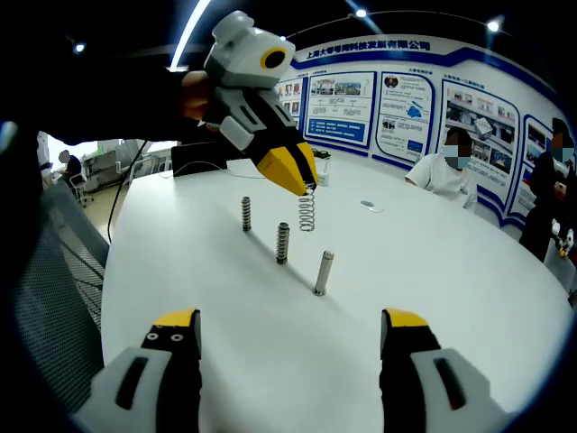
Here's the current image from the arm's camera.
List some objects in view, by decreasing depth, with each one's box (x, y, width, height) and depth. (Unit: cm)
white poster board: [275, 78, 28, 50], 280.7 cm
white poster board: [305, 72, 71, 75], 220.1 cm
white poster board: [375, 72, 60, 90], 153.4 cm
silver metal rod: [313, 251, 21, 45], 20.6 cm

